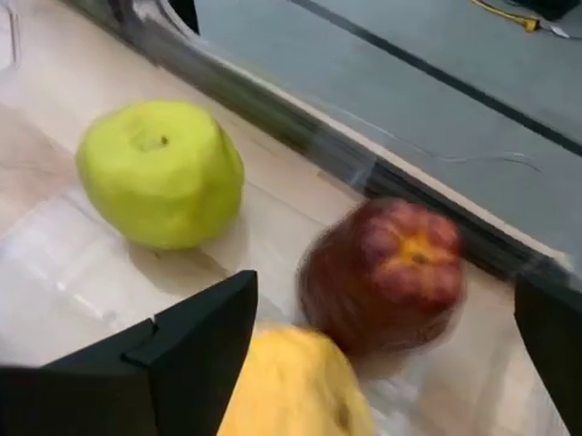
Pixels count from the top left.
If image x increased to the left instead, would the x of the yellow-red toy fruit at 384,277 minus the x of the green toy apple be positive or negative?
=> negative
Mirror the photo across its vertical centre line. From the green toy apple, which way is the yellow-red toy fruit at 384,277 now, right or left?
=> left
